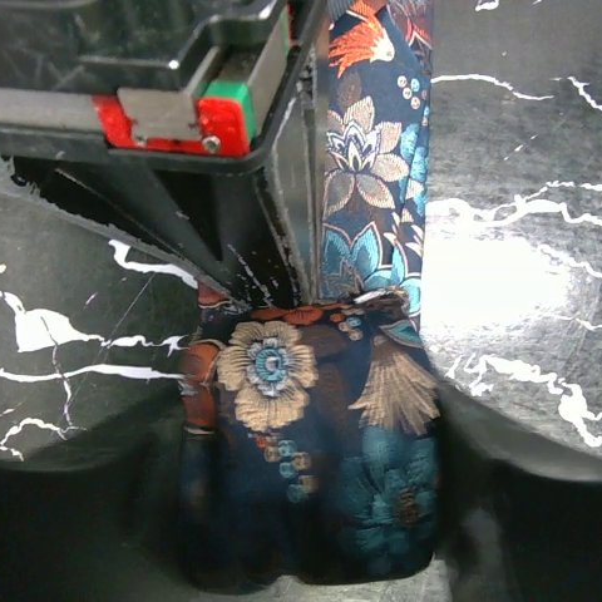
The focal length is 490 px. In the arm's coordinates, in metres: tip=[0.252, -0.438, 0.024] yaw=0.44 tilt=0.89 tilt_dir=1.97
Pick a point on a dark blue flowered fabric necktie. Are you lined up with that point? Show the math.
Dark blue flowered fabric necktie: pixel (310, 479)
Spot straight below the gripper: (324, 369)
Error right in the image ≈ -0.005 m
Error up in the image ≈ -0.016 m
Image right, in the arm's axes = (cos(yaw), sin(yaw)) = (cos(0.44), sin(0.44)) = (0.905, 0.426)
Image up, in the arm's axes = (-sin(yaw), cos(yaw)) = (-0.426, 0.905)
Move = error right * image right + error up * image up = -0.005 * (0.905, 0.426) + (-0.016) * (-0.426, 0.905) = (0.002, -0.017) m
Goal = tip + move = (0.252, -0.438) + (0.002, -0.017) = (0.254, -0.455) m
Length of the move = sqrt(0.002^2 + (-0.017)^2) = 0.017 m
Lined up (within 0.02 m)? 0.017 < 0.02, so yes
